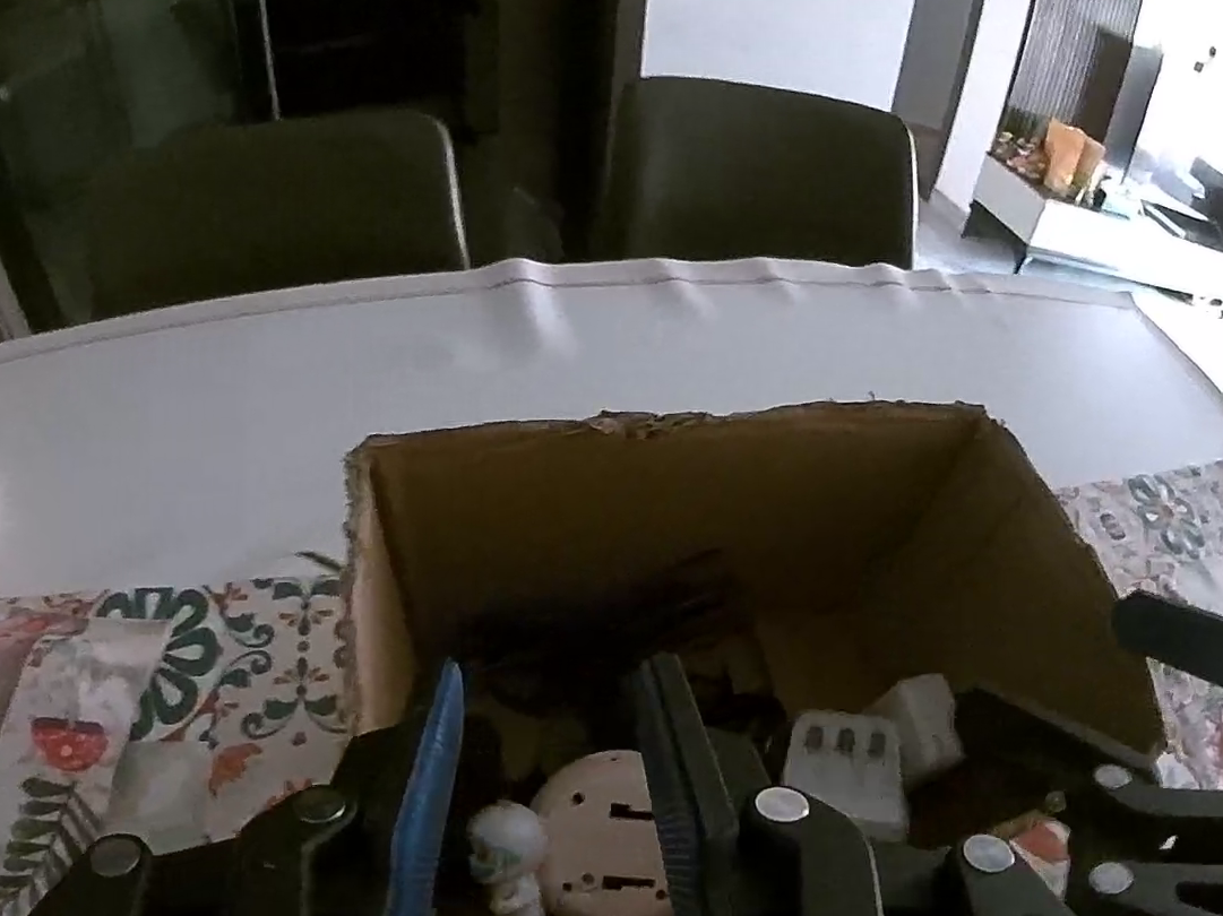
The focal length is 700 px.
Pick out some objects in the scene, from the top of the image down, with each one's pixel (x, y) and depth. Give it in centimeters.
black chair: [700, 169]; 69.7 cm
black chair: [212, 212]; 53.4 cm
cardboard box: [868, 547]; 29.0 cm
white power strip: [851, 763]; 23.9 cm

